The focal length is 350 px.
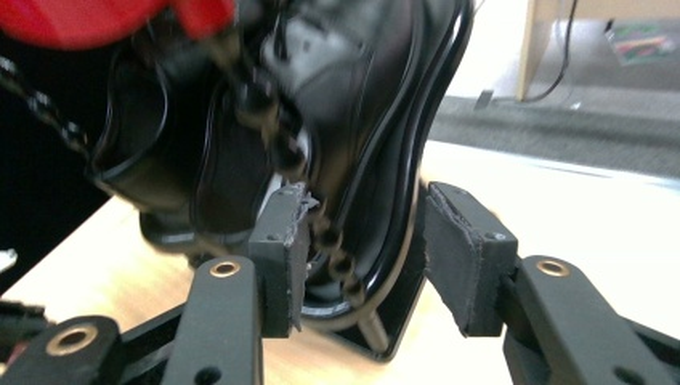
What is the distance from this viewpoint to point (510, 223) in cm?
35.3

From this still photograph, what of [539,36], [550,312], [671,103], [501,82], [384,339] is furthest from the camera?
[501,82]

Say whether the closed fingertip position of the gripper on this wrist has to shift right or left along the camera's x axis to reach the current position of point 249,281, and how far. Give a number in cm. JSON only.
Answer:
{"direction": "left", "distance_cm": 2.6}

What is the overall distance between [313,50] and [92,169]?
18.5cm

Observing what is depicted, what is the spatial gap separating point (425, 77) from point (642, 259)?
0.248 meters

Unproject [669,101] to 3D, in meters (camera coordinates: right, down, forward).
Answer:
(1.209, -0.334, 1.263)

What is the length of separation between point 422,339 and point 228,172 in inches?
8.47

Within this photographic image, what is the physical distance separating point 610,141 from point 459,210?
146.4 cm

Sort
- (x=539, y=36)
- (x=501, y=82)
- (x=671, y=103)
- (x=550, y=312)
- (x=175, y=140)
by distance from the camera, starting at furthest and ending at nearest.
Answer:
(x=501, y=82) > (x=539, y=36) > (x=671, y=103) > (x=175, y=140) > (x=550, y=312)

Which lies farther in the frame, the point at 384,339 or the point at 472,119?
the point at 472,119

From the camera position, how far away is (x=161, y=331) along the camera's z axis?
65 millimetres

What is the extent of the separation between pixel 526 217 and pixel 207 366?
0.370m

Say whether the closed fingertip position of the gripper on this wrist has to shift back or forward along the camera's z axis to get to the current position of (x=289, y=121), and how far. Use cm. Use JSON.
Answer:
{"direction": "forward", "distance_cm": 7.1}

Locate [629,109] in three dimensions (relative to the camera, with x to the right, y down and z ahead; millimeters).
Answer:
(1082, -310, 1282)

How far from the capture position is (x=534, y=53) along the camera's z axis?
147.8 cm

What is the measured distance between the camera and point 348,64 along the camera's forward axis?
0.691 ft

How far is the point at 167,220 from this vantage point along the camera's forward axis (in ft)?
1.054

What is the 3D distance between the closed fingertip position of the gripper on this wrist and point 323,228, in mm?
62

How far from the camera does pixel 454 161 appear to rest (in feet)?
1.414

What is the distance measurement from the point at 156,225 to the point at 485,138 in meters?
1.302

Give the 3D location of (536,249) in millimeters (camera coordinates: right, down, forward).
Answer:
(188, 53, 328)

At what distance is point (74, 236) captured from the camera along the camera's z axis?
0.540 meters

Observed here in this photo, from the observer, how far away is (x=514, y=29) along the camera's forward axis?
1839 millimetres

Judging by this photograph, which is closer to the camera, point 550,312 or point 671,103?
point 550,312

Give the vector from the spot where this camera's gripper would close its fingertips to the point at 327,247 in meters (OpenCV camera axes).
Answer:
(-0.014, 0.020, 0.067)

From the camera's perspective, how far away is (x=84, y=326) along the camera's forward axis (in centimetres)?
5.8

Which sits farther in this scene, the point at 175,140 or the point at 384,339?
the point at 384,339
